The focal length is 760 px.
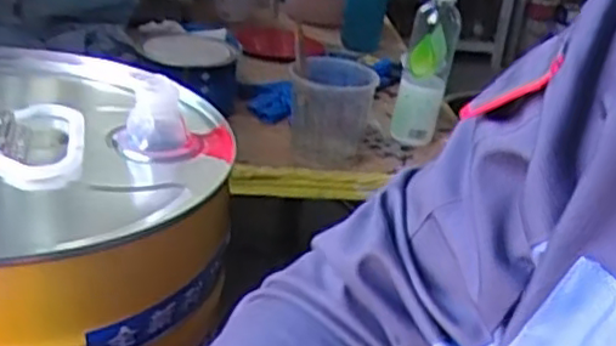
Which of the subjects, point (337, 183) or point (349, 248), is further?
point (337, 183)

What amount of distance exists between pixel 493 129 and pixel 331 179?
24.55 inches

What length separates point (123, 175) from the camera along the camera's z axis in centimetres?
41.2

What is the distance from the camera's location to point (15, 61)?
0.522 metres

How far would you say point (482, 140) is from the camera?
0.295 meters

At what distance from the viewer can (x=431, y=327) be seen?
1.041 feet

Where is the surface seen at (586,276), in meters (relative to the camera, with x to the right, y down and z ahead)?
(0.092, 0.034, 0.243)

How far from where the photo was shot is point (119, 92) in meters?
0.525

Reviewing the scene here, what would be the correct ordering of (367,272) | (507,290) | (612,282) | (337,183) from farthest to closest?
(337,183) > (367,272) > (507,290) > (612,282)

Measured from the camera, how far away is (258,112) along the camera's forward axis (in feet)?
3.474

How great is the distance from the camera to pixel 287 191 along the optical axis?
922mm

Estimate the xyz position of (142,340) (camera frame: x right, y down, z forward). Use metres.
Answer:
(-0.082, 0.083, 0.377)

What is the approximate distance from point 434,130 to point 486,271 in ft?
2.374

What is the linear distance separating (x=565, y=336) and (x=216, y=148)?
0.855 feet

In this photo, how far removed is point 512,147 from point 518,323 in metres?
0.066

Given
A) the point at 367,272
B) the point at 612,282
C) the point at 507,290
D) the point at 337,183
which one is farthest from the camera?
the point at 337,183

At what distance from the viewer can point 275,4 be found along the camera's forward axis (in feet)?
4.531

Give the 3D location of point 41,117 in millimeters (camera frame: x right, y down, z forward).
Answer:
(-157, -33, 459)

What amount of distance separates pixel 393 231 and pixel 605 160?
0.371 ft

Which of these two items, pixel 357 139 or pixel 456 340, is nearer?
pixel 456 340

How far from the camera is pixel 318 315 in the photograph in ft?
1.072

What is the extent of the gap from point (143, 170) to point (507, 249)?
0.220 metres
